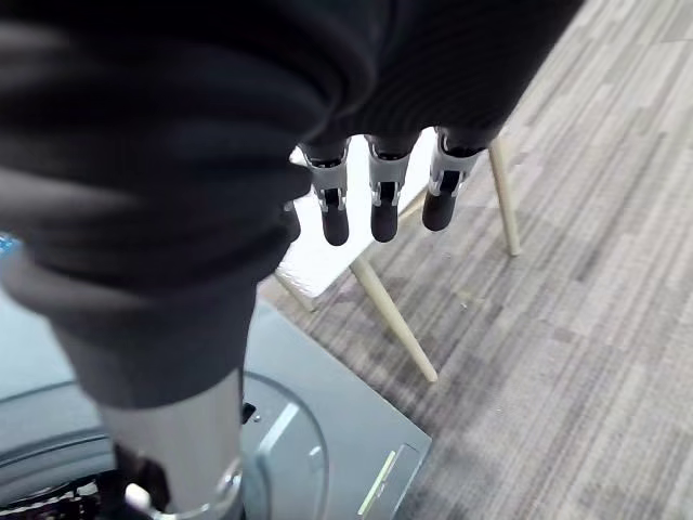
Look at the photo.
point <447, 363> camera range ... 26.7 inches
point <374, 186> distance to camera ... 6.2 inches
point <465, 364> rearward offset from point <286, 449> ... 12.5 inches
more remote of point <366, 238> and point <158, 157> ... point <366, 238>
